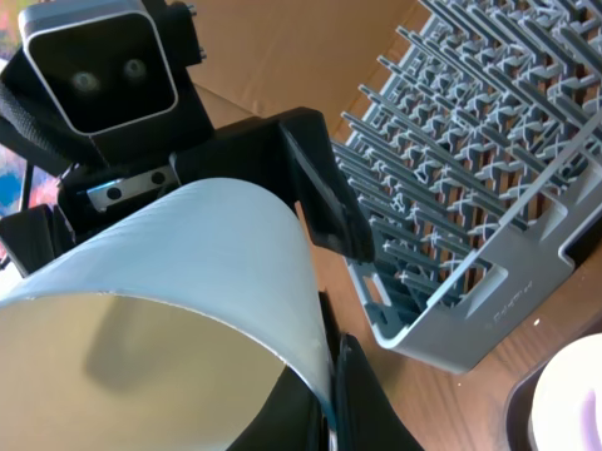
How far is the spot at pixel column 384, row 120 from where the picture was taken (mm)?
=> 697 millimeters
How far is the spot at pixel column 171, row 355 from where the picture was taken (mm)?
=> 132 millimeters
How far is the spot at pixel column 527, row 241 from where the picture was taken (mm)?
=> 328 millimeters
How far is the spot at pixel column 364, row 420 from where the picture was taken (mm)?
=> 62 millimeters
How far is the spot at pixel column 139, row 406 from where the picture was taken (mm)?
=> 123 millimeters
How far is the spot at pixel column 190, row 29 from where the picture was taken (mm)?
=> 158 millimeters
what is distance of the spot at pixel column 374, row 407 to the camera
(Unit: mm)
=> 65 millimeters
